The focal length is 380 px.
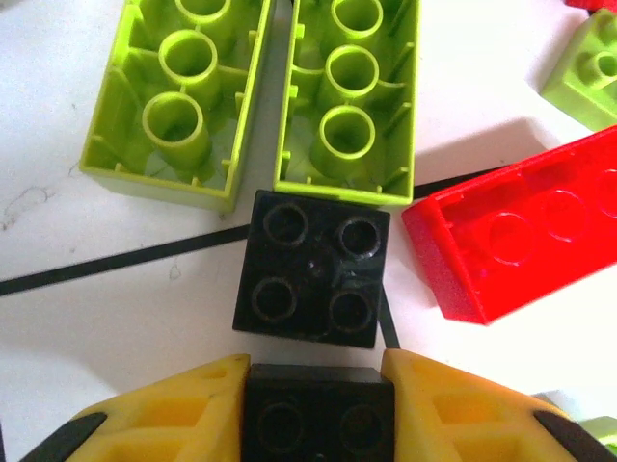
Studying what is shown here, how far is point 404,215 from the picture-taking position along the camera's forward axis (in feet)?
0.33

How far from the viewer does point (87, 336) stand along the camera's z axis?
0.311ft

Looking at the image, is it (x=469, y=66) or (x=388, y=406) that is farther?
(x=469, y=66)

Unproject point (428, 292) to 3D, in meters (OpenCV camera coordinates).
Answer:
(0.034, 0.017, 0.107)

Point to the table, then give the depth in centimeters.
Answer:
(116,327), 9.6 centimeters

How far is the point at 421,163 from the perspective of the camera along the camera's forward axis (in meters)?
0.11

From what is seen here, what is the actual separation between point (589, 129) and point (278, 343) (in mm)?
119

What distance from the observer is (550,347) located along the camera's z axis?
0.11 m

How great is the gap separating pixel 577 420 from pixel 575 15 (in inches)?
5.09

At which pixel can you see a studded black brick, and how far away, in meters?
(318,416), 0.076 meters

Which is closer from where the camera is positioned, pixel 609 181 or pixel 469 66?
pixel 609 181

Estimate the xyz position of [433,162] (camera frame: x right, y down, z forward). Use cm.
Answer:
(3.8, -2.1, 11.3)

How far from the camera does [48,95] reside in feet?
0.34

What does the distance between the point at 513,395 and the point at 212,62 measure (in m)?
0.09

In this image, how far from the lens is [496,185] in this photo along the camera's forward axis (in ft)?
0.30

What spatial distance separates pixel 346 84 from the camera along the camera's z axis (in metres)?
0.10

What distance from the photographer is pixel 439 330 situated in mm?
106

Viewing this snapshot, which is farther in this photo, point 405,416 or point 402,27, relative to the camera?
point 402,27

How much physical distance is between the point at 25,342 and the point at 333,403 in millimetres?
77
